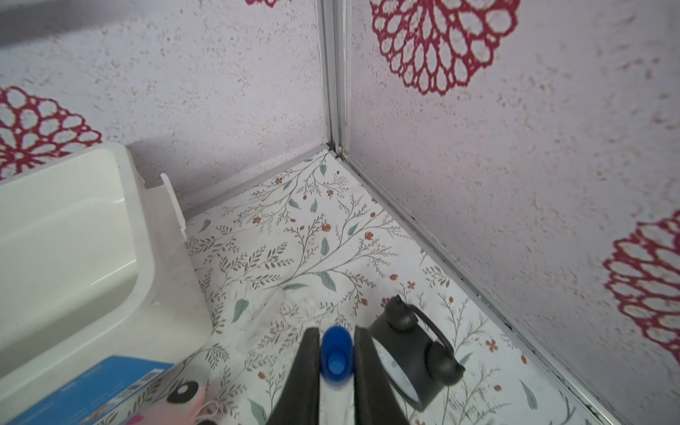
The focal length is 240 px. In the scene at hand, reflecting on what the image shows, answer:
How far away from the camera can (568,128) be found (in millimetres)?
216

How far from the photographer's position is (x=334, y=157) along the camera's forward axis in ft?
1.744

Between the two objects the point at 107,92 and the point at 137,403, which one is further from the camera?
the point at 107,92

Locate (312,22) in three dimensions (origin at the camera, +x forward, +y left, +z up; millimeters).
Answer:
(402, 43, 291)

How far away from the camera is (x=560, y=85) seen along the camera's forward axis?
0.682 feet

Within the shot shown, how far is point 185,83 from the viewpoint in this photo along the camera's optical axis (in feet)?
1.158

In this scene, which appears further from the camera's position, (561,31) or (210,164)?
(210,164)

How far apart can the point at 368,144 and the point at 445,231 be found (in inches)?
8.72

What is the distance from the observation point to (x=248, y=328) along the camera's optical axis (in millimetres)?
325

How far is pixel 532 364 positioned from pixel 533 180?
0.209 m

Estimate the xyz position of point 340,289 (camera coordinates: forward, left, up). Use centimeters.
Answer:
(35.1, -0.4, -11.4)

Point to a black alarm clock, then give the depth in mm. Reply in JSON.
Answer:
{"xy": [415, 360], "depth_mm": 223}

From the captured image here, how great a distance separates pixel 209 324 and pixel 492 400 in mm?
354

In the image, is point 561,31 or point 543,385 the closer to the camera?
point 561,31

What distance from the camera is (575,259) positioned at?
260mm

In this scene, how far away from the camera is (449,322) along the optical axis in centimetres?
31.9

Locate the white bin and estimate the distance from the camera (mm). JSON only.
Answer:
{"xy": [147, 280], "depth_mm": 186}

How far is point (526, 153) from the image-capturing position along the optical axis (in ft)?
0.838

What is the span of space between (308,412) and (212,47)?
0.427 m
